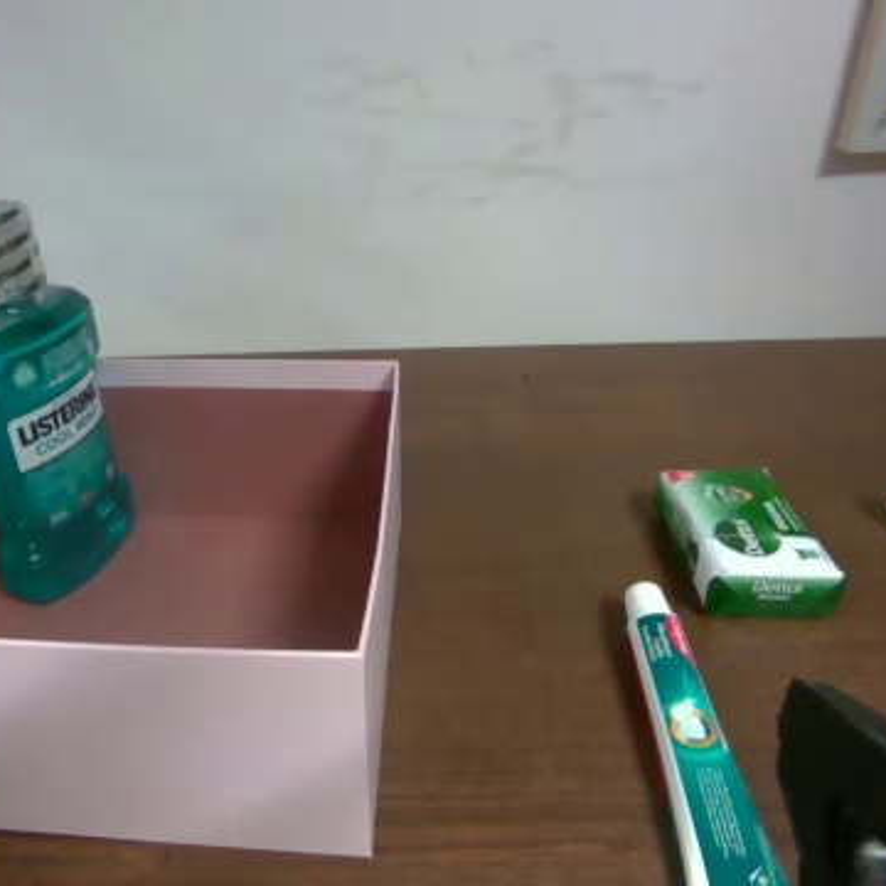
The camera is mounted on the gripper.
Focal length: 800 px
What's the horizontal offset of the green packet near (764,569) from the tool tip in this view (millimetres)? right by 174 millimetres
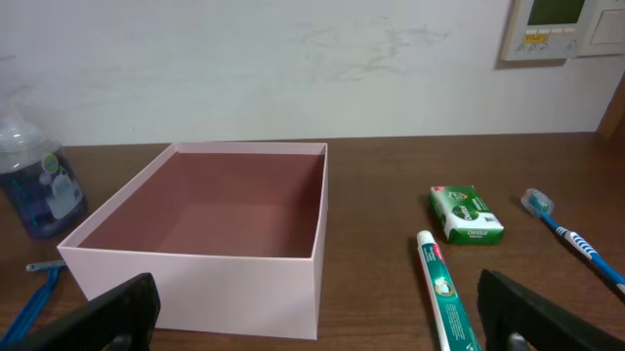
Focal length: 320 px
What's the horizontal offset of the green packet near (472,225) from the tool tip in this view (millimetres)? right by 174 millimetres
